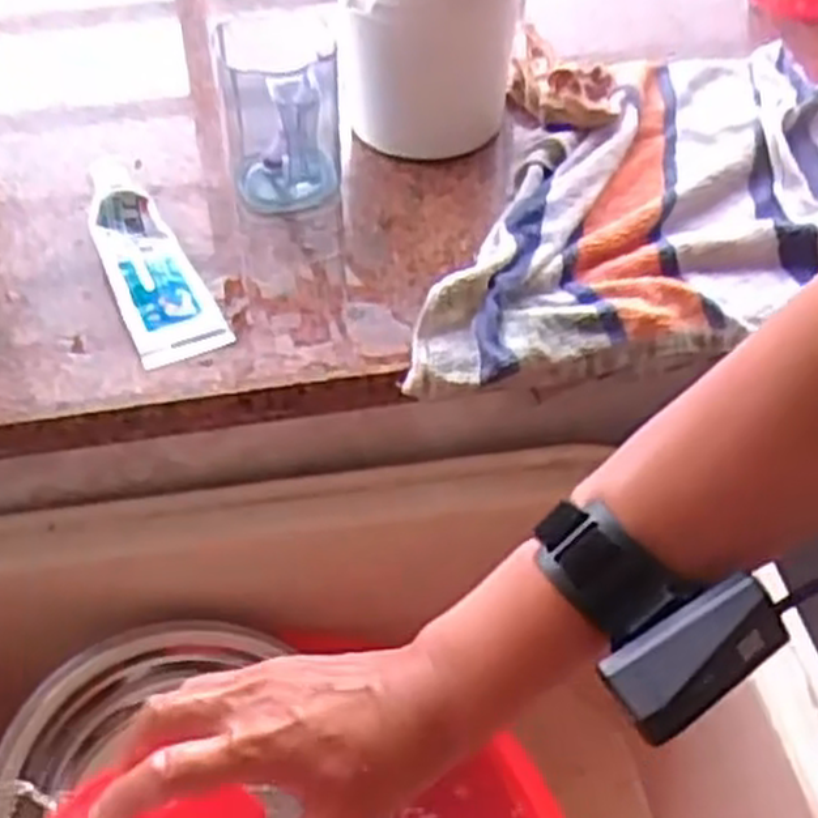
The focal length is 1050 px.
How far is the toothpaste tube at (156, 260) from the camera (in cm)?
65.8
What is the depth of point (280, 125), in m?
0.63
